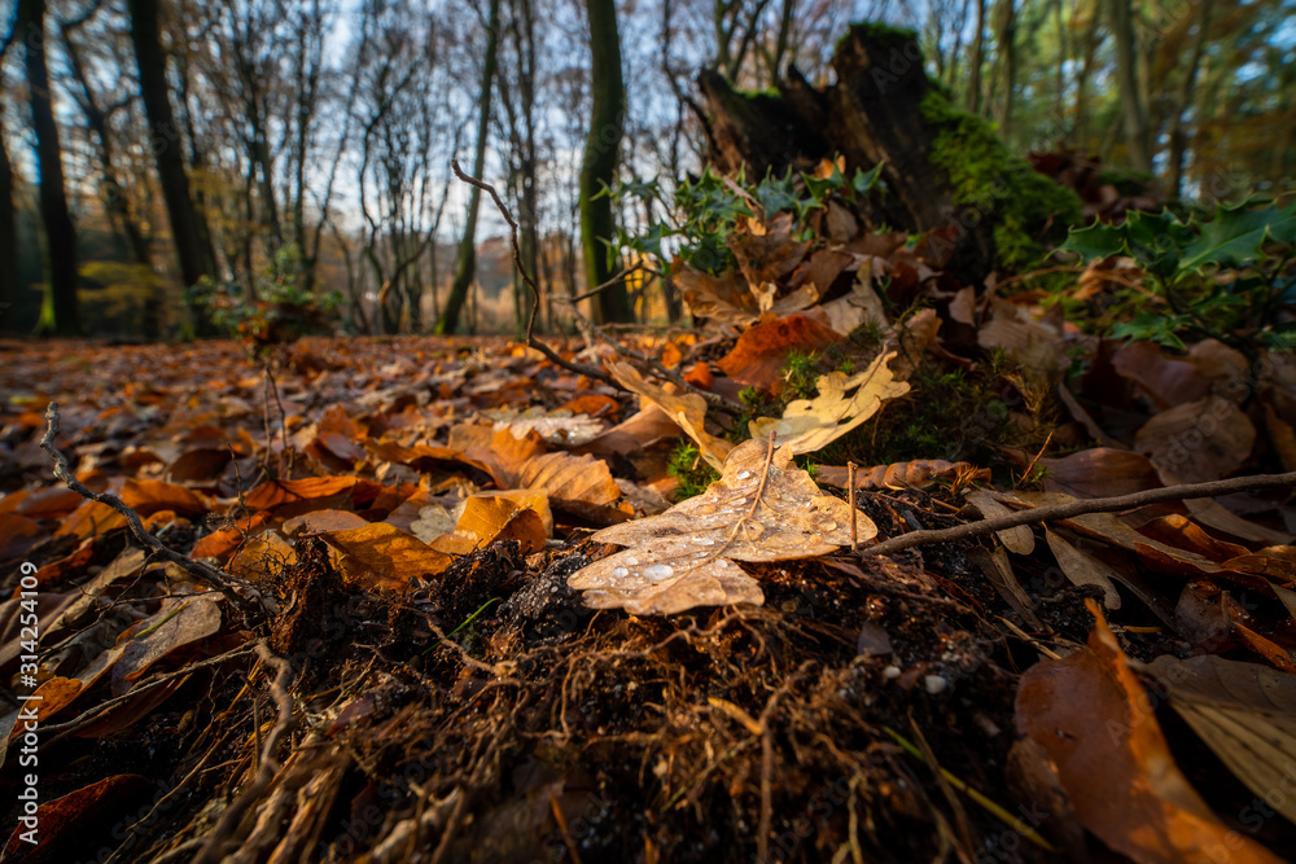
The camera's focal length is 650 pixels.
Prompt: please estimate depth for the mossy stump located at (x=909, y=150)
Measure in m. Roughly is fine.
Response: 0.68

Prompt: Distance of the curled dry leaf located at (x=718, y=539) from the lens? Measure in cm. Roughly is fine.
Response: 23

